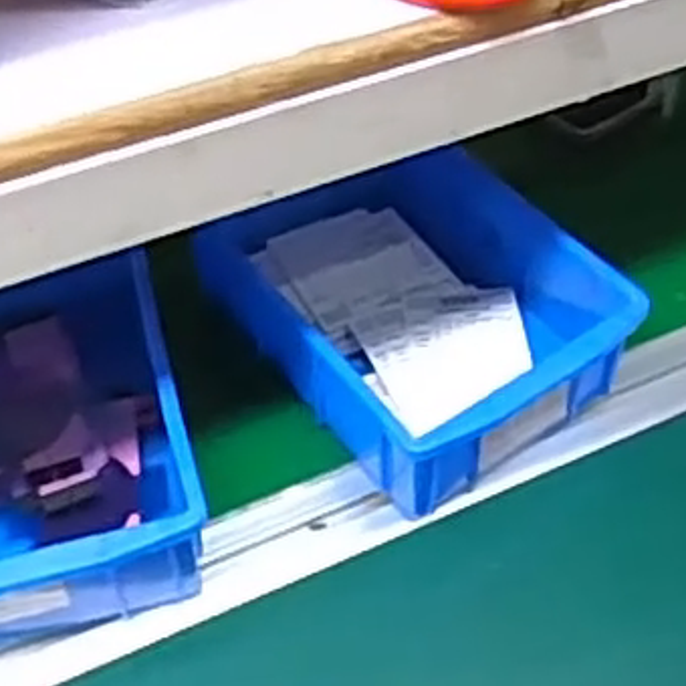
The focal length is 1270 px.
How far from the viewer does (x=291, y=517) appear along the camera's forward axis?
55.1 centimetres

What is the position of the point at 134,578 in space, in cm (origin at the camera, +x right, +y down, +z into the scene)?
(-8.0, 9.0, 50.2)

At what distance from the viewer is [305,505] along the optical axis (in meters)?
0.554

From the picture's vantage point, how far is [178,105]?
385 millimetres

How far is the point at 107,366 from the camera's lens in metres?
0.597

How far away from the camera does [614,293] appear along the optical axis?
553mm

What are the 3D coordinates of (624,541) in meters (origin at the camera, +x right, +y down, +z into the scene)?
(0.121, 0.085, 0.542)

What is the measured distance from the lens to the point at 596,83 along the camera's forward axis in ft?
1.503

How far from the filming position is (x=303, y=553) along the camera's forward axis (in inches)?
21.64

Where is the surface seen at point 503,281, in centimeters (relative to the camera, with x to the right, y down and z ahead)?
(7.8, -3.0, 61.2)

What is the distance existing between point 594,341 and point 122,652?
228mm

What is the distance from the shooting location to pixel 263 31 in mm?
425

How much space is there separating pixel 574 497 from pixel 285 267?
0.177 m

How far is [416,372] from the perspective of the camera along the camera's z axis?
58.4cm
